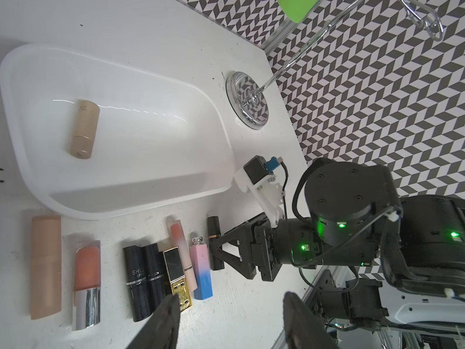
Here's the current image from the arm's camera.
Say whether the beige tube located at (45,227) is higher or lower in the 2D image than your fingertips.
higher
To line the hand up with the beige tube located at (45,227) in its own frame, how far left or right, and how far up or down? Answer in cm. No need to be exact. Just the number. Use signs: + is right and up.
-17, -3
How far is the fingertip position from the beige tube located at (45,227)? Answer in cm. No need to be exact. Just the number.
19
